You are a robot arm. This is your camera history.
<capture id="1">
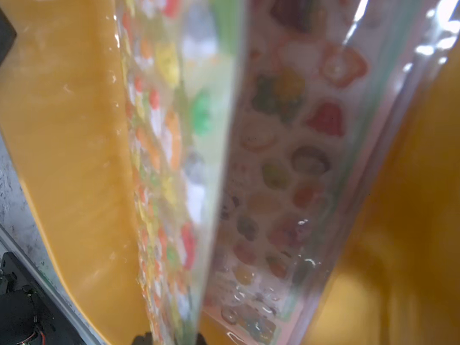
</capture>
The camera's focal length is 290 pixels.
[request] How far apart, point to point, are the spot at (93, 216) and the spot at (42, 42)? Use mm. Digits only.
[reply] 93
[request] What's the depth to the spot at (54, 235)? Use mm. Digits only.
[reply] 145
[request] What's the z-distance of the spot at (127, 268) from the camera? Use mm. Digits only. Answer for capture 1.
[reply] 193
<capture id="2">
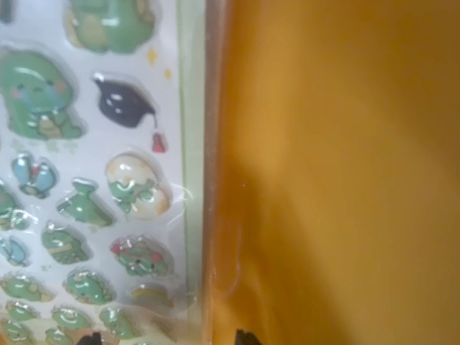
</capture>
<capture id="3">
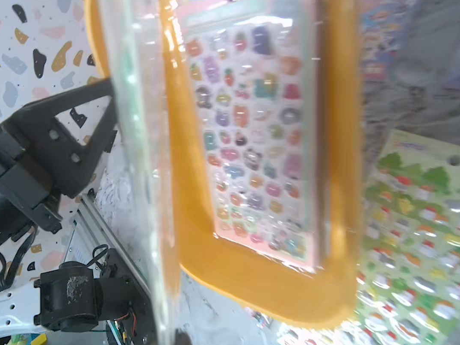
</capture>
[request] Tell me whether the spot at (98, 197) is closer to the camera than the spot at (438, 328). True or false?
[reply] false
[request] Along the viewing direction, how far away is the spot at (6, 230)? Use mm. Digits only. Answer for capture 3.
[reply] 179
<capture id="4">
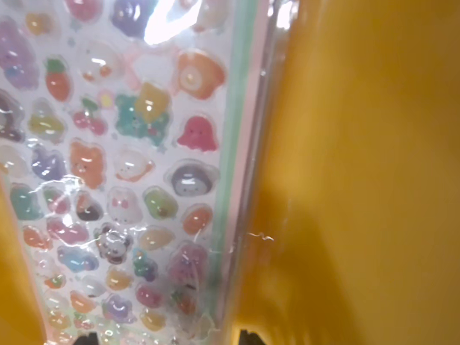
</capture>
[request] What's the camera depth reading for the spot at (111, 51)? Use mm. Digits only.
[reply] 73
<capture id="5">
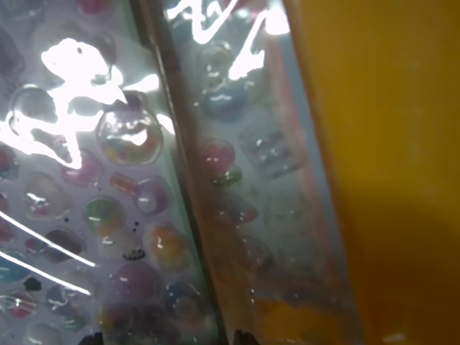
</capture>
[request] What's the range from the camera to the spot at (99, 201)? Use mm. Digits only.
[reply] 89
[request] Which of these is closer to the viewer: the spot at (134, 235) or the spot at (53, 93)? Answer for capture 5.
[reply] spot at (53, 93)
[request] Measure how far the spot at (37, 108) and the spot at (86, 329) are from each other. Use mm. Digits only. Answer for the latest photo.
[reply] 79
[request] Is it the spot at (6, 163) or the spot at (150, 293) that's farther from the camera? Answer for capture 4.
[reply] spot at (150, 293)
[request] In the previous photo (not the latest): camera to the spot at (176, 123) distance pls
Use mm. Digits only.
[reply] 83
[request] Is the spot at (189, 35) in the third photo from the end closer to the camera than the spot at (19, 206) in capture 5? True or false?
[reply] false
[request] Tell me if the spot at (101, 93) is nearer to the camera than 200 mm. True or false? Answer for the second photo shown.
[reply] true
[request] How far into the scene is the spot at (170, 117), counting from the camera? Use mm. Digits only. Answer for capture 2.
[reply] 71
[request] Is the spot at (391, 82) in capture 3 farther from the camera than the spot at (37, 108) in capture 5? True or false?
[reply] true
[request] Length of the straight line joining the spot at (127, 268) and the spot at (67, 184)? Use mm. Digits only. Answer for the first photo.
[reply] 78
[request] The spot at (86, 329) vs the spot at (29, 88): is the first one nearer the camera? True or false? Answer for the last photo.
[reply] false
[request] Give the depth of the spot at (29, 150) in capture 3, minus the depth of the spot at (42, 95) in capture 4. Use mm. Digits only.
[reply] 88
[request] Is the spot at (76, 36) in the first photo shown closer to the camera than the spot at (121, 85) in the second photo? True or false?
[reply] false
